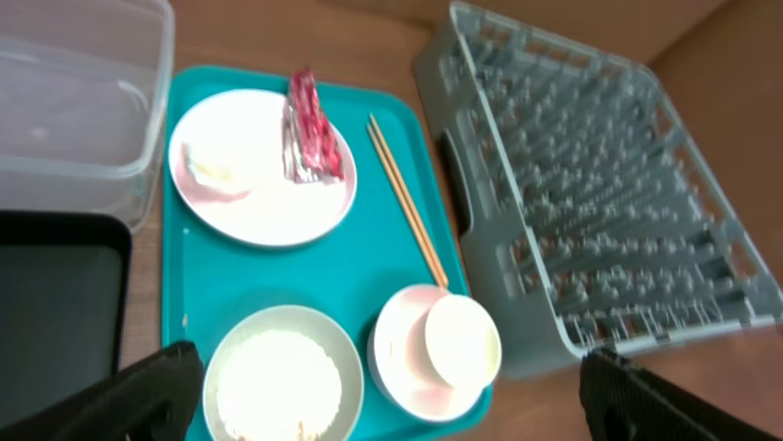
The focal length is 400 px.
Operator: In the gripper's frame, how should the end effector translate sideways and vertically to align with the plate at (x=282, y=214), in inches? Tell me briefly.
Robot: The gripper should go 4.4 inches left and 3.9 inches down.
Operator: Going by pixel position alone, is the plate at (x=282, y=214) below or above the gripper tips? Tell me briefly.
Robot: The plate at (x=282, y=214) appears above the gripper tips in the image.
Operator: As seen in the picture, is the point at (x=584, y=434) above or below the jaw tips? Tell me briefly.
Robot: The point at (x=584, y=434) appears below the jaw tips in the picture.
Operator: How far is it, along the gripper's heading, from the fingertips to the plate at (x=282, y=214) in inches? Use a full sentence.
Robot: In the gripper's forward direction, the gap from the tips to the plate at (x=282, y=214) measures 11.6 inches.
